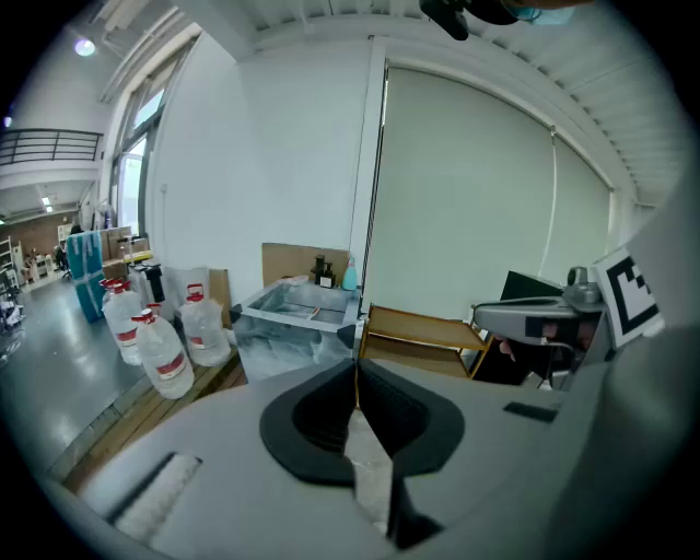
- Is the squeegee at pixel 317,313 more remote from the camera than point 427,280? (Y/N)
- N.
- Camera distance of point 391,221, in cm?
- Its depth is about 111.8 cm.
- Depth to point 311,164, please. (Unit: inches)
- Depth: 34.7 in.
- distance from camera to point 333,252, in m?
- 0.986 m, roughly.
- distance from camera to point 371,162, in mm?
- Looks like 840 mm.
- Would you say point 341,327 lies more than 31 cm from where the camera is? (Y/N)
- Y.
